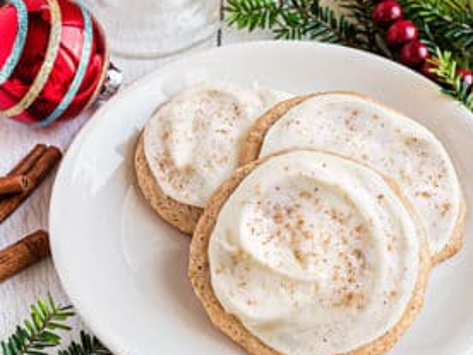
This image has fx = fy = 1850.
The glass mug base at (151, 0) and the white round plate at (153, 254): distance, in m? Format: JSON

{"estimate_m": 0.157}

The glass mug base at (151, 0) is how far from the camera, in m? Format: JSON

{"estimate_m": 0.781}

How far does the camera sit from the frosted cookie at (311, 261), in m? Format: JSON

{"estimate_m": 0.617}

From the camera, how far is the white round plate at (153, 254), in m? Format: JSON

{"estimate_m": 0.657}

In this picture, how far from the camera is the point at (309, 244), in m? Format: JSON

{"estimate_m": 0.620}

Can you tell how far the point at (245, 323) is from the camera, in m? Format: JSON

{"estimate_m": 0.616}

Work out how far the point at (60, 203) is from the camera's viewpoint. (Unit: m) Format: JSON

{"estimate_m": 0.662}

